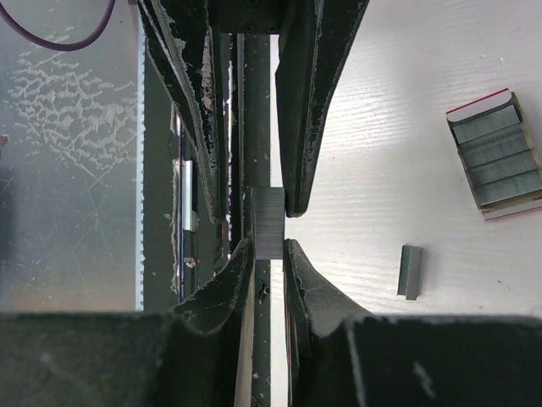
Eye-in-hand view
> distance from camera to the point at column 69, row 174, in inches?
About 18 inches.
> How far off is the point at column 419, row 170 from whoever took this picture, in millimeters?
Roughly 261 millimeters from the viewpoint.
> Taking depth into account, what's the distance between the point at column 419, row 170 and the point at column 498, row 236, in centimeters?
Best guess: 7 centimeters.
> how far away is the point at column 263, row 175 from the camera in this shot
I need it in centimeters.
Looks like 33 centimeters.
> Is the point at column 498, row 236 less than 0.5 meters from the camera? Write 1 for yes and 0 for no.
1
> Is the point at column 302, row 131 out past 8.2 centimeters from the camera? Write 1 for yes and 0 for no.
1
